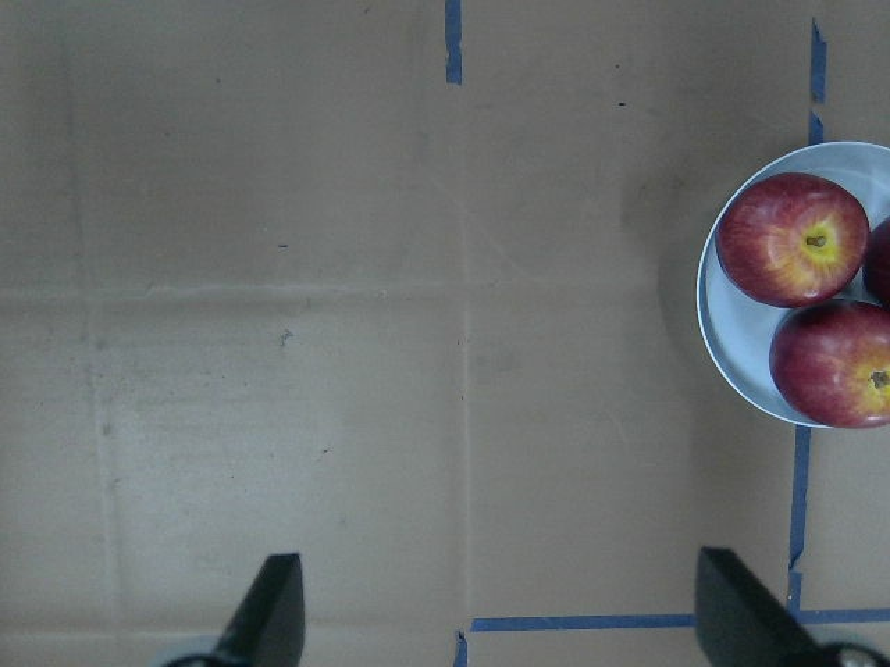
Operator: With columns numbered from the right edge, is the column shift that would bring the plate at (737,323) to the centre positive or negative?
Options: positive | negative
Robot: positive
Operator: Were the plate at (737,323) exchanged with an item placed at the very middle of the picture, in which direction, left or right, would the plate at (737,323) be carried?
Options: left | right
Robot: left
